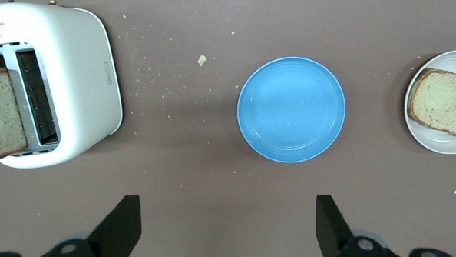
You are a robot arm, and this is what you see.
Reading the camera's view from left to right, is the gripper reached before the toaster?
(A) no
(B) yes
(A) no
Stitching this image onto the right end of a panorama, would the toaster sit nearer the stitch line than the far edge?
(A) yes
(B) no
(A) yes
